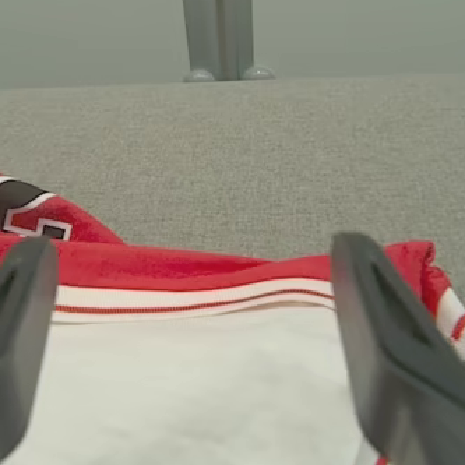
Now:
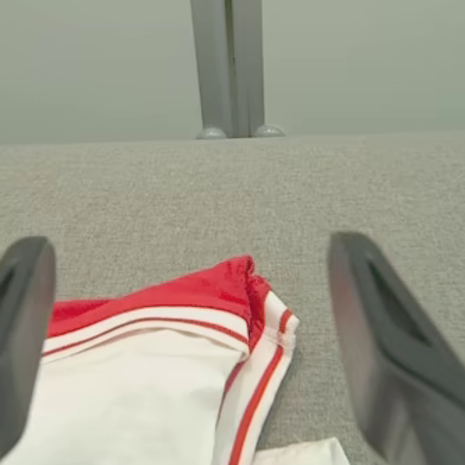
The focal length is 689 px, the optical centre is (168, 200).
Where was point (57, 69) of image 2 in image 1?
[38, 7]
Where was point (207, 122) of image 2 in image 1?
[194, 60]
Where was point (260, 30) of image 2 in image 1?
out of view
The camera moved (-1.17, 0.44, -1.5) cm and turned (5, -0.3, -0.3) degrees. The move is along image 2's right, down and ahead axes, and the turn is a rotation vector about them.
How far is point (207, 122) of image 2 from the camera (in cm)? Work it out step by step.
In image 1: (194, 60)
Lens distortion: small
Without the rotation = (194, 60) rotated by (-5, 0.3, 0.3) degrees = (198, 122)
Disparity in x = 198 - 207 = -9 px, too small to triangulate
Depth by eye: about 80.1 cm
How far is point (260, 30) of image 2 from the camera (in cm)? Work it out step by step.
In image 1: out of view, so can't triangulate
Depth by eye: about 73.8 cm
